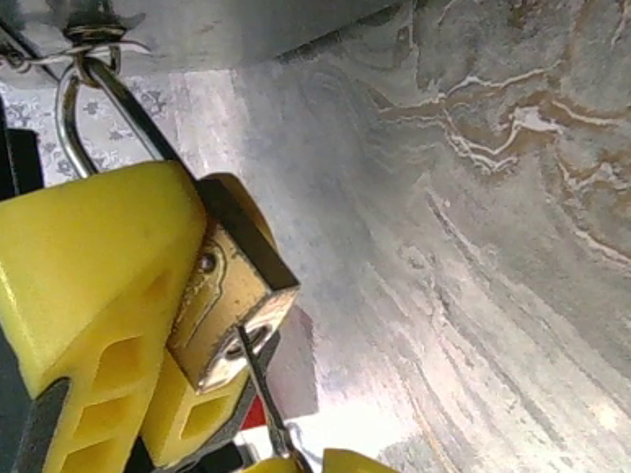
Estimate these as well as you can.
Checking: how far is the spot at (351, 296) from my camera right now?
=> 7.6 in or so.
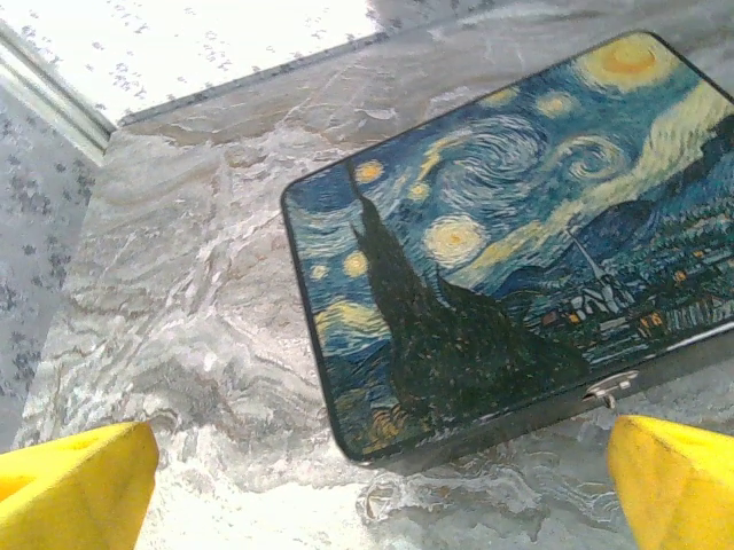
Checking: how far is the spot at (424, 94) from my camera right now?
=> 16.3 in or so.
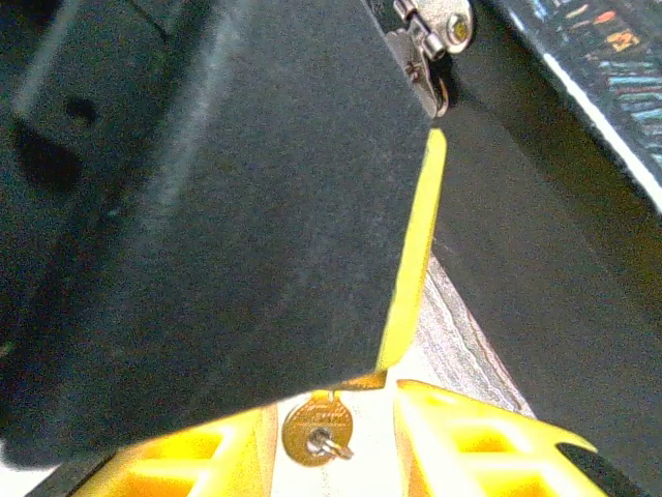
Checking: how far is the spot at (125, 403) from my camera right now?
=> 1.2 in or so.
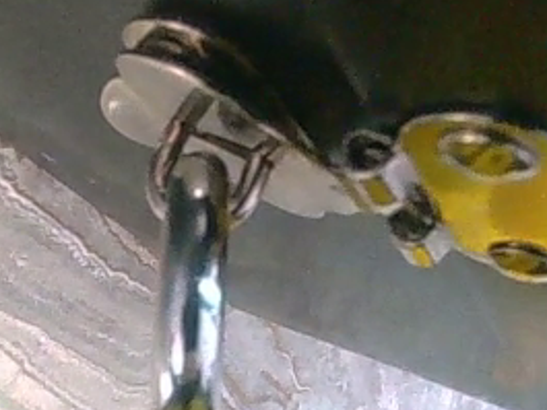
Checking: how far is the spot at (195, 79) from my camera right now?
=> 2.5 in or so.
